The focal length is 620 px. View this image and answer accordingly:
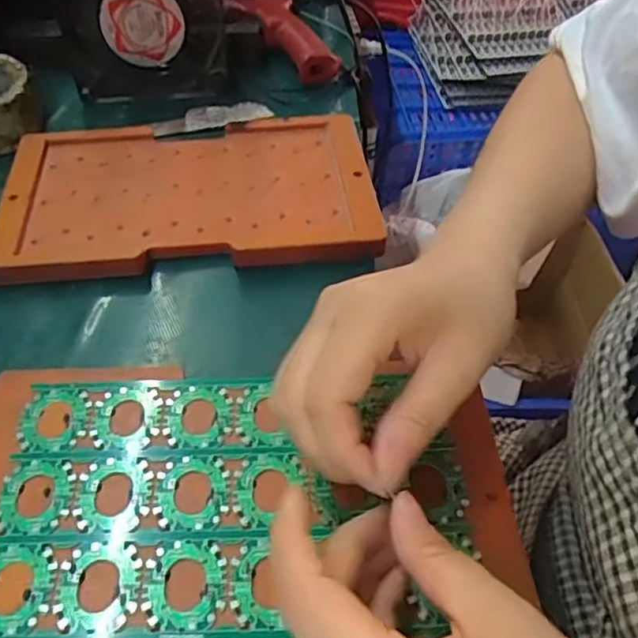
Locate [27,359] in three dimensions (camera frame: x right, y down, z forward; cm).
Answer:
(-15.9, 2.2, 32.8)

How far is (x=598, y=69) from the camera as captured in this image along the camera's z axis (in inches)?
13.49

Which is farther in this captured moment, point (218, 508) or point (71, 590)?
point (218, 508)

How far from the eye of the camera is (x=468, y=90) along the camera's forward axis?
1.076 m

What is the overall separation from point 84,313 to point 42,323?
0.024 m

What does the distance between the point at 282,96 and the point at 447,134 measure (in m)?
0.641

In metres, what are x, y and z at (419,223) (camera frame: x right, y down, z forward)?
(0.132, -0.125, 0.836)

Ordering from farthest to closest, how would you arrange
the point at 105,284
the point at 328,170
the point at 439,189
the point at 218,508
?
the point at 439,189 > the point at 328,170 > the point at 105,284 > the point at 218,508

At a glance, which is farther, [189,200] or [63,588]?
[189,200]

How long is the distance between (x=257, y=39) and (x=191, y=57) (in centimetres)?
7.2

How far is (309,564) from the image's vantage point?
17.6cm

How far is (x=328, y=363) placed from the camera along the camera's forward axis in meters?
0.221

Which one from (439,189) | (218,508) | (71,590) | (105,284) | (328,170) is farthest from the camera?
(439,189)

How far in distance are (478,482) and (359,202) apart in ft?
0.646

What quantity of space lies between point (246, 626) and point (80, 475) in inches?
3.89

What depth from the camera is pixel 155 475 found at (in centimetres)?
26.9

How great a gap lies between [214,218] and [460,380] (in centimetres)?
21.8

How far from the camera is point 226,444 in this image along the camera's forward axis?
0.282 m

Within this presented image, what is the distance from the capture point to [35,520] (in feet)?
0.829

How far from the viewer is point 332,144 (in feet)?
1.456

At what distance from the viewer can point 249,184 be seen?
1.364 feet

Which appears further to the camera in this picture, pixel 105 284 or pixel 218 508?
pixel 105 284

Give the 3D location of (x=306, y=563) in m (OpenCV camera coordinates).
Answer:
(-0.004, 0.070, 0.176)
